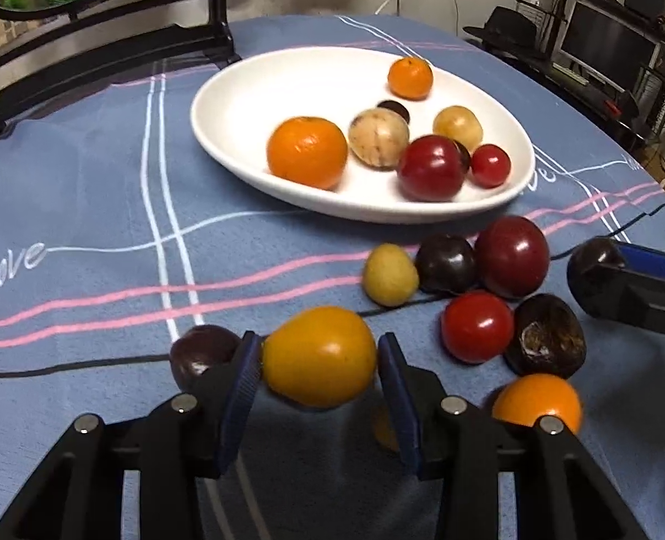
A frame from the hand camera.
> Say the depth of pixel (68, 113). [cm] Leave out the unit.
25.8
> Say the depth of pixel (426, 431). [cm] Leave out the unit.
7.3
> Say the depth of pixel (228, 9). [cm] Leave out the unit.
74.0
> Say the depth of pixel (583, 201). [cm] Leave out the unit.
21.4
